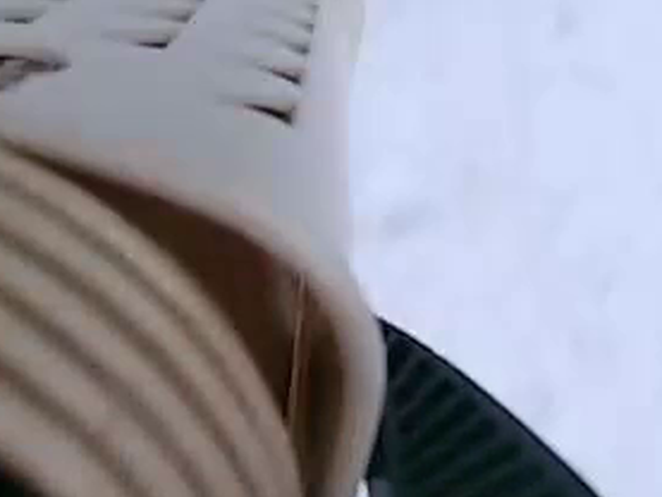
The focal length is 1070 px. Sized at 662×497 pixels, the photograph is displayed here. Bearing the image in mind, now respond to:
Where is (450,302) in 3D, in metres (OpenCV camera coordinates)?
(0.026, 0.012, 0.238)

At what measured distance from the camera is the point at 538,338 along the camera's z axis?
239 millimetres

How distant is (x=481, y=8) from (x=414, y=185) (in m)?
0.041

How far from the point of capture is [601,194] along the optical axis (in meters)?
0.234

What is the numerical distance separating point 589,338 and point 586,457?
0.088 ft

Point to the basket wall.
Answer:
(146,37)

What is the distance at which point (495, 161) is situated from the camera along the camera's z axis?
9.19 inches

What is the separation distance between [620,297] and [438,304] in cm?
4.0

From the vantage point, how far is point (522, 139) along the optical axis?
0.233 metres

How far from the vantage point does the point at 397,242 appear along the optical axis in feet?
0.774

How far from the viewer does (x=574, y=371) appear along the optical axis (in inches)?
9.45

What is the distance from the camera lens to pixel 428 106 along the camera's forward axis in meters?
0.231

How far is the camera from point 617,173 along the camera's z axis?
0.233 m

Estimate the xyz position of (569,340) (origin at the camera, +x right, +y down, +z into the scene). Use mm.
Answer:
(53, 20, 239)
